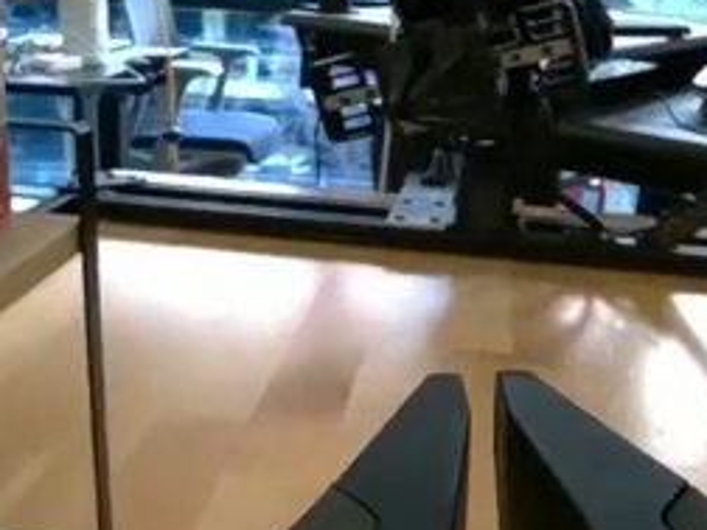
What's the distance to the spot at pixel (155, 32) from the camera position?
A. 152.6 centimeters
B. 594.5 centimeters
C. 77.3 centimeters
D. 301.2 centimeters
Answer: D.
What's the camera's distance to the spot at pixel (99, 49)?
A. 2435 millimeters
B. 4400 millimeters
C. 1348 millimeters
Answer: A.
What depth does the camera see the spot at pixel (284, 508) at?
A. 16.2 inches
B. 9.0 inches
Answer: A.
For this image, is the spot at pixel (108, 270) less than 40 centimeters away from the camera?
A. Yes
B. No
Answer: B.
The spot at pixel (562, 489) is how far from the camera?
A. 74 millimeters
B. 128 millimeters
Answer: A.
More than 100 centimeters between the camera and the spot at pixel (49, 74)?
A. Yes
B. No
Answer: A.
